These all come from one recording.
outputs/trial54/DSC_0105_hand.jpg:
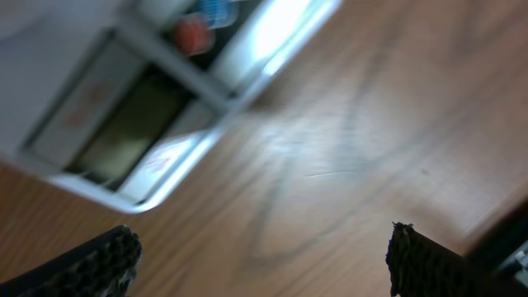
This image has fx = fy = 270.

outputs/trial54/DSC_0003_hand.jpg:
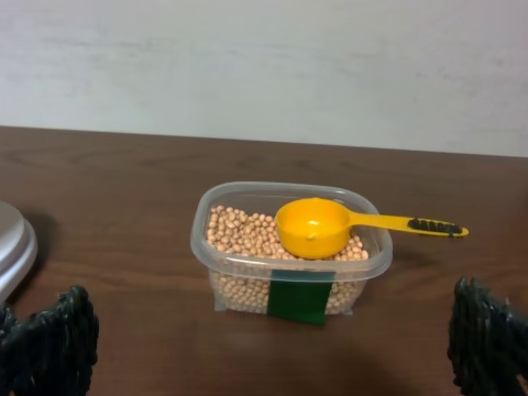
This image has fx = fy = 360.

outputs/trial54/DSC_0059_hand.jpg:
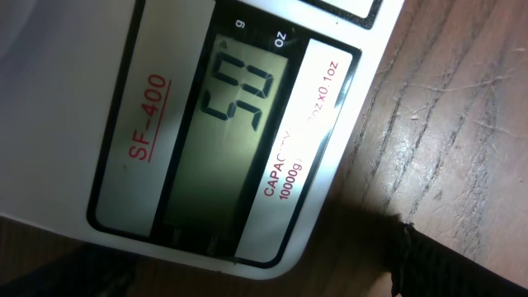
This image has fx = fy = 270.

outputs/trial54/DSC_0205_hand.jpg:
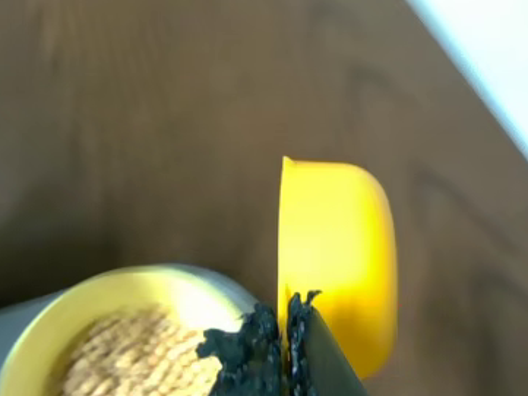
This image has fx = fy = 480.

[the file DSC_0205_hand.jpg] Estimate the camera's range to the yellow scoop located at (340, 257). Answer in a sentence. The distance from the camera to the yellow scoop located at (340, 257) is 11.2 centimetres.
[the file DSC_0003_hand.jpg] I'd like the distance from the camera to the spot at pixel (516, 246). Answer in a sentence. Relative to the camera, the spot at pixel (516, 246) sits at a depth of 41.1 centimetres.
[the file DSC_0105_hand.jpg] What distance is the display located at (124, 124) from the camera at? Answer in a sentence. Relative to the camera, the display located at (124, 124) sits at a depth of 11.6 centimetres.
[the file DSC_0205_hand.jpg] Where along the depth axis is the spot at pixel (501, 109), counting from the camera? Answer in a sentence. The range from the camera to the spot at pixel (501, 109) is 41.0 centimetres.
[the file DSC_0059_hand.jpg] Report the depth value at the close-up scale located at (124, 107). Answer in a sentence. The picture puts the close-up scale located at (124, 107) at a depth of 6.9 centimetres.
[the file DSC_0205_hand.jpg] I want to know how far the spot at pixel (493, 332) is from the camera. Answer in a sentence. The spot at pixel (493, 332) has a depth from the camera of 33.2 centimetres.
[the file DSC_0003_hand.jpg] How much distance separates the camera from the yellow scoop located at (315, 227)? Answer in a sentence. The yellow scoop located at (315, 227) has a depth from the camera of 29.6 centimetres.
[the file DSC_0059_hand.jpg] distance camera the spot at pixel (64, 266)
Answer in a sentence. Along the camera's viewing axis, the spot at pixel (64, 266) is 6.5 centimetres out.
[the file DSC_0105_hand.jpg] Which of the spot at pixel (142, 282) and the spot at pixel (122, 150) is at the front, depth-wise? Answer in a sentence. Of the spot at pixel (122, 150) and the spot at pixel (142, 282), the one nearer the lens is the spot at pixel (122, 150).
